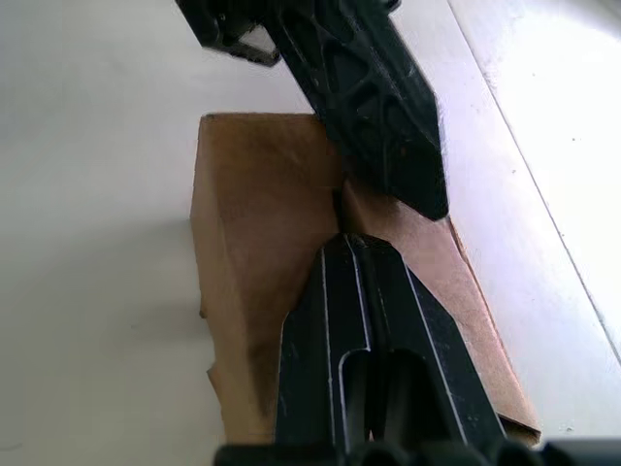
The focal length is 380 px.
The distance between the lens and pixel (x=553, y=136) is 24.5cm.
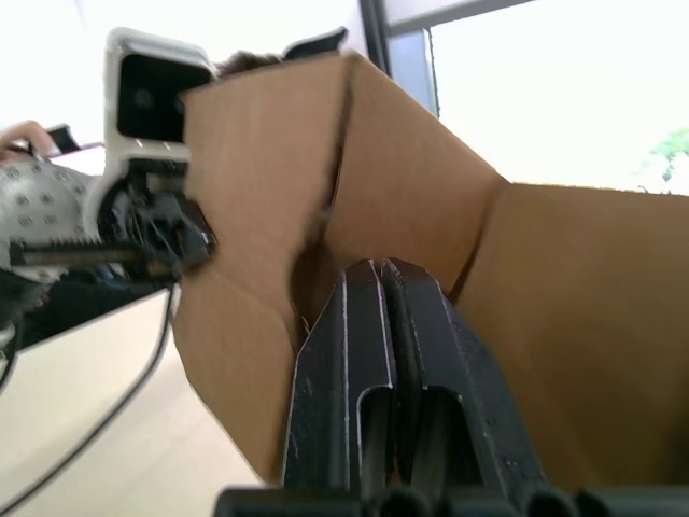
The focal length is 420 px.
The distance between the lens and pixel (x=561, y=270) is 9.5cm.
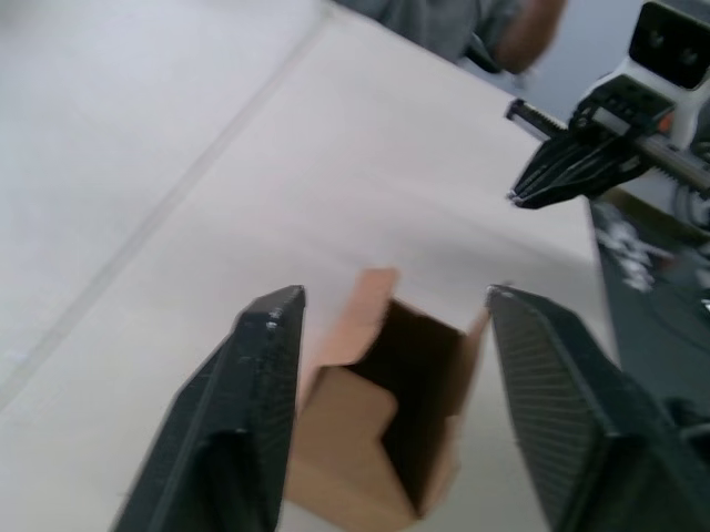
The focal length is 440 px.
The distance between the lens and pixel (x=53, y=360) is 22.3cm.
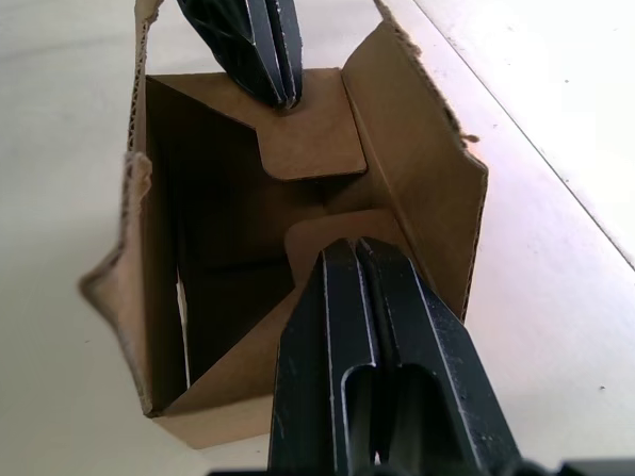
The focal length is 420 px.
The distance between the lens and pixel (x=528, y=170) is 20.4cm.
